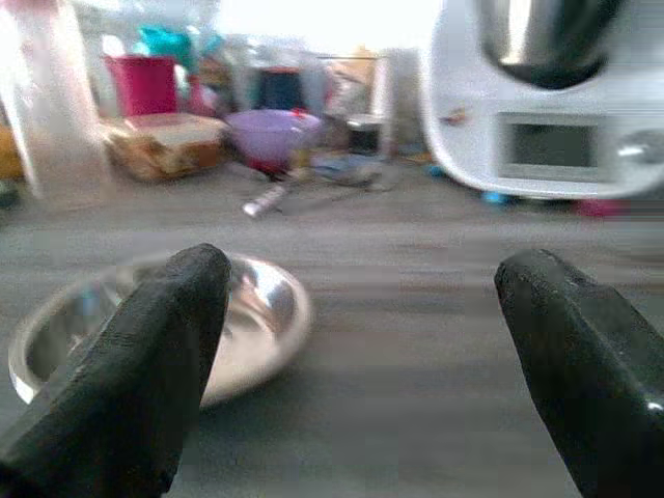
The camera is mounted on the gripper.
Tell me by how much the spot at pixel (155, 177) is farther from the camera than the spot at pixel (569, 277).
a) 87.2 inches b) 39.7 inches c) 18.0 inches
c)
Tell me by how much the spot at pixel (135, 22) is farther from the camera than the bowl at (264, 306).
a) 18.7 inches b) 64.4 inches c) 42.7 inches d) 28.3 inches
a)
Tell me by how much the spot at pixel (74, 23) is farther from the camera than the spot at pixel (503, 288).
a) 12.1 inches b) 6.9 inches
a)
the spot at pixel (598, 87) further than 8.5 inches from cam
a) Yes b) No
a)
